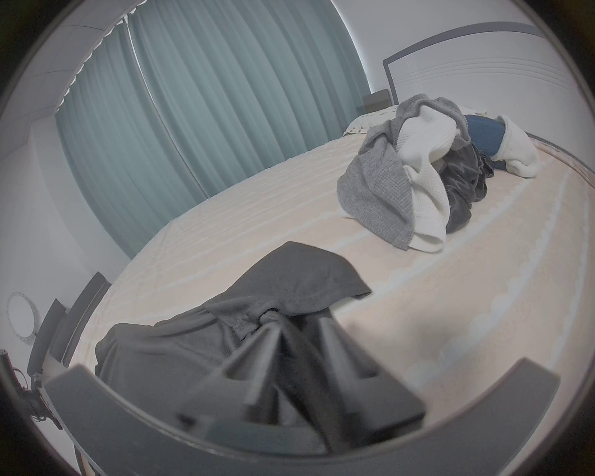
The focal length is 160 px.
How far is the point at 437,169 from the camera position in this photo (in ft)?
0.408

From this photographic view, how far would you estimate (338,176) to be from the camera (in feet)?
1.227

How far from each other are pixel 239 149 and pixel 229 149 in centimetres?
8.2

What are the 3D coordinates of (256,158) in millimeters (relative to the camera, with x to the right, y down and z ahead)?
(-338, -671, 1244)

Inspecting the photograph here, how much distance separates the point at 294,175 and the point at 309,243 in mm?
399

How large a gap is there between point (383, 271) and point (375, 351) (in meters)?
0.072

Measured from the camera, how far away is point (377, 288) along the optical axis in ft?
0.427

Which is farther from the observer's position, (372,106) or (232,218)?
(372,106)

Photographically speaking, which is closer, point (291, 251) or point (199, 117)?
point (291, 251)

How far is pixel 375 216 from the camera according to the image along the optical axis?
6.82 inches

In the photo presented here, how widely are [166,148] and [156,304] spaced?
1.497 metres

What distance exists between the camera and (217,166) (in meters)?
1.232

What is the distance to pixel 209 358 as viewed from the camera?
124mm

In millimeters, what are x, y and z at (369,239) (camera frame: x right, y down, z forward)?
(86, 1, 179)

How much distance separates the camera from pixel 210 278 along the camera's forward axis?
0.799 feet

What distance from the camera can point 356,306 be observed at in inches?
4.93

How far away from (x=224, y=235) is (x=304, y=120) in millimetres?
1232

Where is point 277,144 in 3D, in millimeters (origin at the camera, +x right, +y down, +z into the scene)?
(-157, -771, 1203)

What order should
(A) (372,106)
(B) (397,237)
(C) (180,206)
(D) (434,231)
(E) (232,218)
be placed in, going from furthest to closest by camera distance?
(C) (180,206), (A) (372,106), (E) (232,218), (B) (397,237), (D) (434,231)

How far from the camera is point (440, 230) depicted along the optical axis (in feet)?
0.394

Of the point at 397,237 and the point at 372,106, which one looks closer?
the point at 397,237

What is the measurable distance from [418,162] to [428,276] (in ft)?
0.362

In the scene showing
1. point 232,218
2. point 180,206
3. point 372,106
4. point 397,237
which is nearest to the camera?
point 397,237
